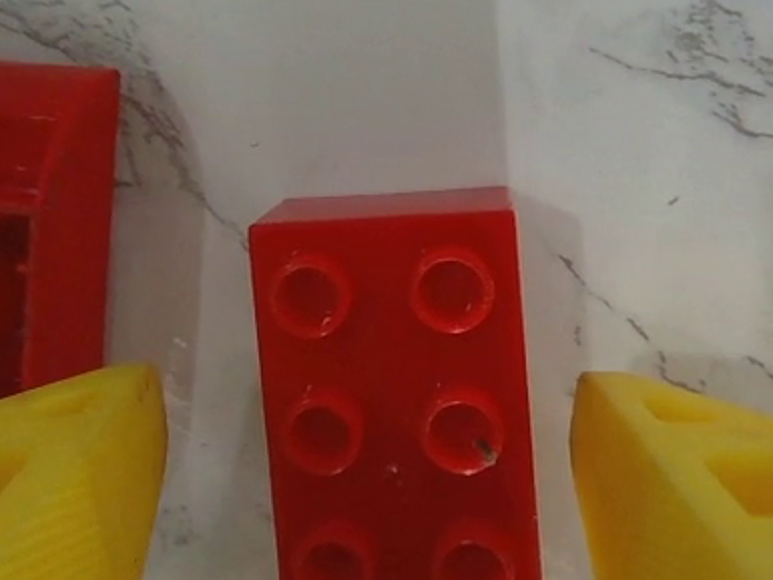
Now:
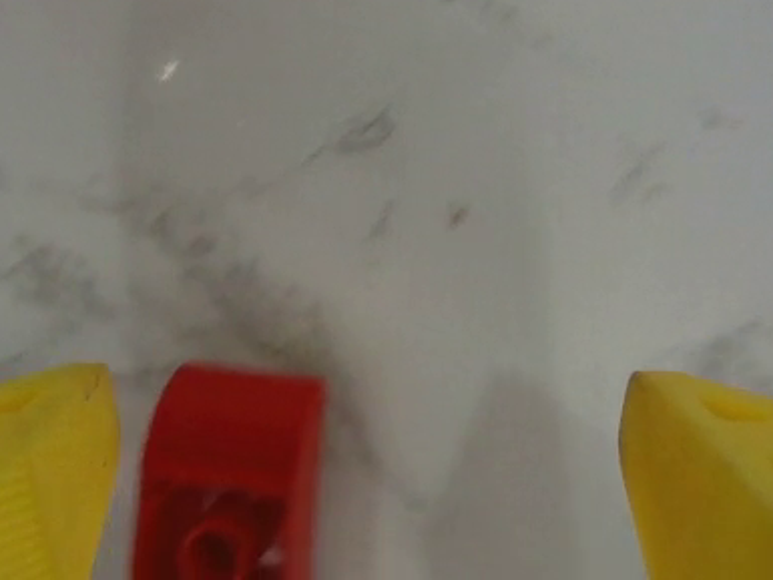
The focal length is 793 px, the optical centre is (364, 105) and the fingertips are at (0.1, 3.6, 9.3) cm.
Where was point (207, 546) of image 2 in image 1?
out of view
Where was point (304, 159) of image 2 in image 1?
out of view
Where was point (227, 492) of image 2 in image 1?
out of view
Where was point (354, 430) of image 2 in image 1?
[171, 149]
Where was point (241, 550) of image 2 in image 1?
out of view
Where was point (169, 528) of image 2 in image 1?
out of view
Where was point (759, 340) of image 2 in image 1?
[763, 0]
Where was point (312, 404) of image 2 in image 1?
[99, 106]
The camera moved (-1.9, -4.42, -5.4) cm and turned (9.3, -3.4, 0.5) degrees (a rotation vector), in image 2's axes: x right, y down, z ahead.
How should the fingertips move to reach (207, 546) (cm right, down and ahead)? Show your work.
In image 1: out of view, so can't triangulate
Estimated depth ≈ 15.0 cm
Right of the camera ≈ -3.0 cm
Down from the camera ≈ 8.5 cm
Offset = (right, down, depth) − fingertips = (-3.0, 8.5, 15.0) − (0.1, 3.6, 9.3) = (-3.1, 4.9, 5.7) cm
Would closing now pinch that exact spot? no
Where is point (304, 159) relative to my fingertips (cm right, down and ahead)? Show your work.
In image 1: out of view, so can't triangulate
Estimated depth ≈ 17.6 cm
Right of the camera = (x − centre x) × depth / focal length = (304 − 364) × 17.6 / 793 = -1.3 cm
Down from the camera = (y − centre y) × depth / focal length = (159 − 105) × 17.6 / 793 = 1.2 cm
Offset = (right, down, depth) − fingertips = (-1.3, 1.2, 17.6) − (0.1, 3.6, 9.3) = (-1.4, -2.4, 8.3) cm
Would closing now pinch that exact spot? no
